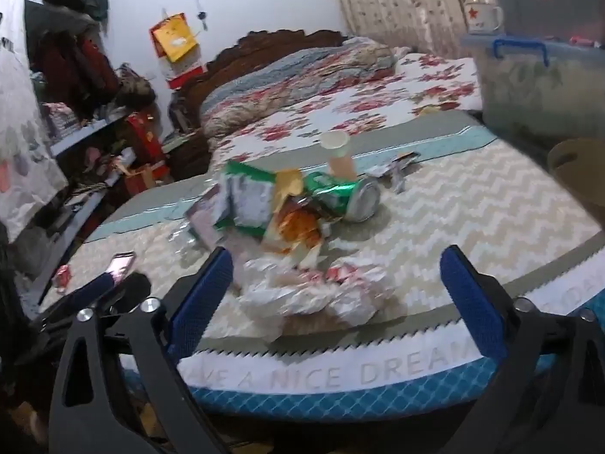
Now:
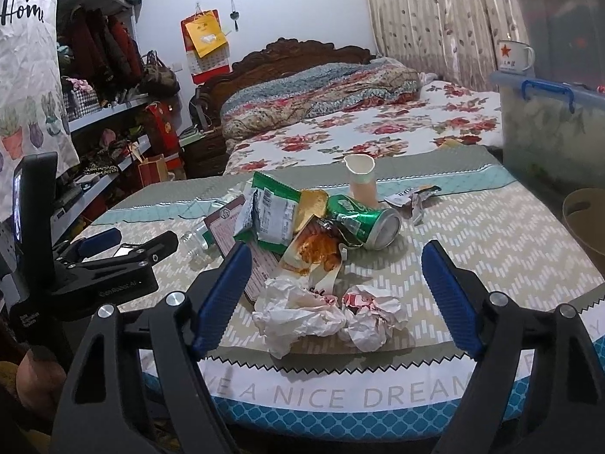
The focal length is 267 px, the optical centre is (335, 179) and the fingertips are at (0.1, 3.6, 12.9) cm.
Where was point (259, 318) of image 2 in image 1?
[241, 302]
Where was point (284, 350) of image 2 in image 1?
[273, 332]
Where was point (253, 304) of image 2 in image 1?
[239, 291]
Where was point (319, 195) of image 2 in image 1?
[294, 174]
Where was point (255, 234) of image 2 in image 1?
[234, 220]
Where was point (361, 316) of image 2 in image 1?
[345, 288]
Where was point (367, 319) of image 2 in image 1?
[351, 290]
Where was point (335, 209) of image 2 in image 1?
[312, 186]
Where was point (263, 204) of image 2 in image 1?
[238, 190]
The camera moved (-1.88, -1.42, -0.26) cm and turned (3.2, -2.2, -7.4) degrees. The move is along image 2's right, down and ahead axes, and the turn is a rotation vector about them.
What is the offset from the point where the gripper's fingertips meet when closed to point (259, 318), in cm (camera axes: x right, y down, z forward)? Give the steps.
Match in image 1: (241, 302)
Lens distortion: too large to triangulate
Estimated depth ≈ 20.0 cm
Right of the camera ≈ -6.6 cm
Down from the camera ≈ 11.9 cm
Offset = (right, down, depth) - fingertips = (-6.6, 11.9, 20.0) - (0.1, 3.6, 12.9) = (-6.7, 8.3, 7.1) cm
If I closed now, would that point be between the fingertips? no
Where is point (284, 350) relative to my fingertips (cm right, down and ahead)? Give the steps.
Match in image 1: (273, 332)
Lens distortion: too large to triangulate
Estimated depth ≈ 19.9 cm
Right of the camera ≈ -4.6 cm
Down from the camera ≈ 15.2 cm
Offset = (right, down, depth) - fingertips = (-4.6, 15.2, 19.9) - (0.1, 3.6, 12.9) = (-4.7, 11.6, 7.0) cm
If I closed now, would that point be between the fingertips? no
